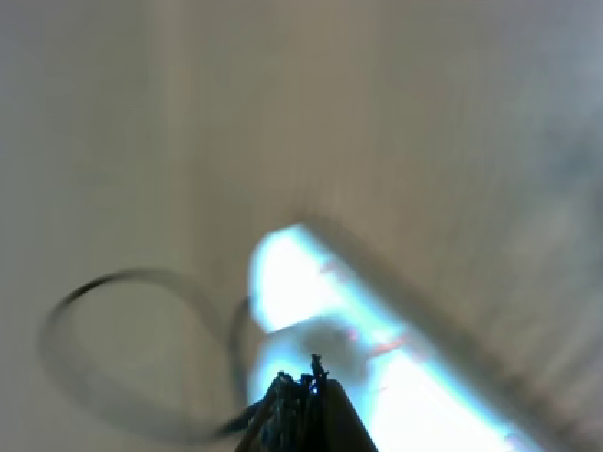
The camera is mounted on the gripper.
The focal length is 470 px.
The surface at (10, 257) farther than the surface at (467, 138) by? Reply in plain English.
290 mm behind.
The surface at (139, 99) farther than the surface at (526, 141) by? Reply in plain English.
292 mm behind.
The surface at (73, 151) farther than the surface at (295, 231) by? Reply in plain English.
183 mm behind.
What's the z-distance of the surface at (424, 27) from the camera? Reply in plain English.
About 176 mm from the camera.
